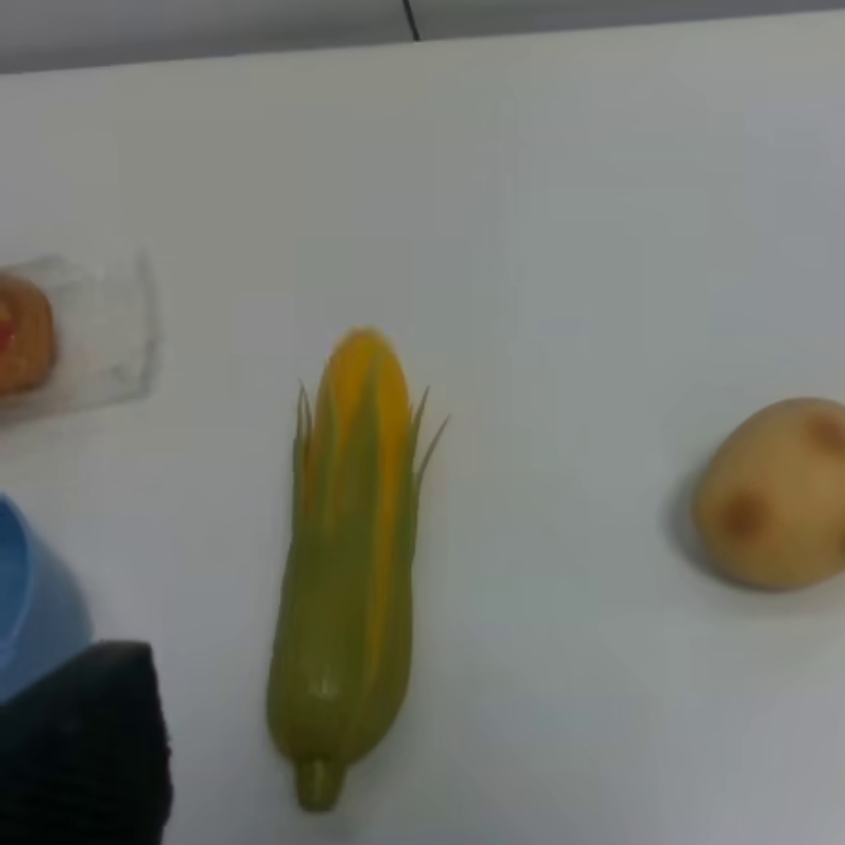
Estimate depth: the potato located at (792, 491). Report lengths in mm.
387

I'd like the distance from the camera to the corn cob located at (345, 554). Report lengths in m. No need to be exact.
0.40

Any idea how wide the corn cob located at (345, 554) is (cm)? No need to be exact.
5

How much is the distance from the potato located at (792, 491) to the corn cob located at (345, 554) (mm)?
161

